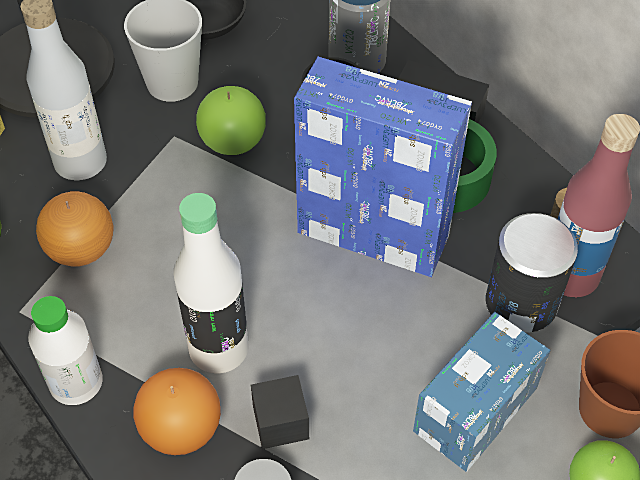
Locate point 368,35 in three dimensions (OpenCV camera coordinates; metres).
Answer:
(0.055, -0.233, 1.222)

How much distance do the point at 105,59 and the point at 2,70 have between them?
0.121 metres

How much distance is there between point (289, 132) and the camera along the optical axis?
123.8 centimetres

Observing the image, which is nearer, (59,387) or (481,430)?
(481,430)

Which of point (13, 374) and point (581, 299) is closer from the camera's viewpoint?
point (581, 299)

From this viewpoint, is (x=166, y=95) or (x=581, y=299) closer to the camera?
(x=581, y=299)

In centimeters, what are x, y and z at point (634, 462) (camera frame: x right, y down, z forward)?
(27.8, 19.7, 95.0)

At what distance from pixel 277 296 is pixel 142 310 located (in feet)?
0.455

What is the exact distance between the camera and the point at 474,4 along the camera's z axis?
150.0 centimetres

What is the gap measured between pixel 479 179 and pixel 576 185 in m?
0.154

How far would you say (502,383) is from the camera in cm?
96.3

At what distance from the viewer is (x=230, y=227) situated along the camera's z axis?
1159 mm

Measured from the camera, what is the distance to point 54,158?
3.864 ft

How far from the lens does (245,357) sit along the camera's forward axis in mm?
1066

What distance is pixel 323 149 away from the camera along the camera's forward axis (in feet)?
3.360

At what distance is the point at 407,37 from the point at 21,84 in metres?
0.468

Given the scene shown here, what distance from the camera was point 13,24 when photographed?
1.340 m
